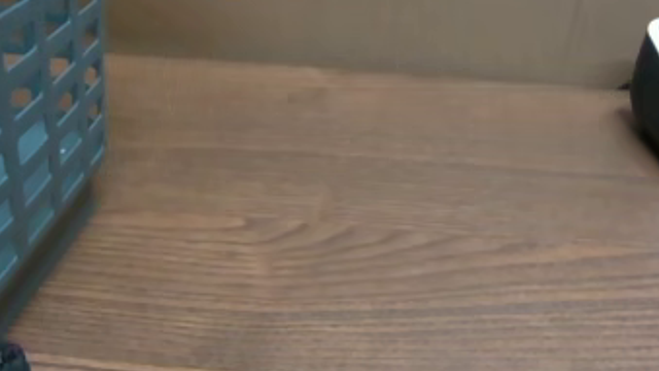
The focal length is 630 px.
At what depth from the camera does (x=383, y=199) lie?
433mm

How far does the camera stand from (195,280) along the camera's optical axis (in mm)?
361

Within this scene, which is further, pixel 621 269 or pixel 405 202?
pixel 405 202

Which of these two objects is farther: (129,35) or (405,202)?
(129,35)

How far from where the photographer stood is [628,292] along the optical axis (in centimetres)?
36.1

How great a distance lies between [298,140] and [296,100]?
7.4cm

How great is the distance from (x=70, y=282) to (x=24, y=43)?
139 millimetres

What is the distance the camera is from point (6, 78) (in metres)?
0.260

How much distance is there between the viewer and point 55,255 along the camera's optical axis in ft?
1.182

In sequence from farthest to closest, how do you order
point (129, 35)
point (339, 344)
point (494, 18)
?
point (129, 35)
point (494, 18)
point (339, 344)

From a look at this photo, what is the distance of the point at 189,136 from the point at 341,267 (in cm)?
19.2

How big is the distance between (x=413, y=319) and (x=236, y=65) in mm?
370

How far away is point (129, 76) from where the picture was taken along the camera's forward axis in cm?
59.4

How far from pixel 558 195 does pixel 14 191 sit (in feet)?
1.120

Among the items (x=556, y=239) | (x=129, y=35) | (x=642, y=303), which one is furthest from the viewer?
(x=129, y=35)

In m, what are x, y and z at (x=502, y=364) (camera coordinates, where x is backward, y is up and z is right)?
(-0.315, -0.089, 0.086)

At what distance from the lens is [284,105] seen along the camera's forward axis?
0.551 meters

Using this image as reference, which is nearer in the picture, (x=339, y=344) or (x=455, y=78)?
(x=339, y=344)

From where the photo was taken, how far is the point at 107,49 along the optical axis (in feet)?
2.111

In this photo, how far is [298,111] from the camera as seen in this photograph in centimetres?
54.1

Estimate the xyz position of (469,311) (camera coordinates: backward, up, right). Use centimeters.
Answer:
(-34.4, -6.8, 7.6)

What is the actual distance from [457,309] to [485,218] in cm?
9.2

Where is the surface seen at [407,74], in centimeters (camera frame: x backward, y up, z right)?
(-61.4, 10.9, 7.6)
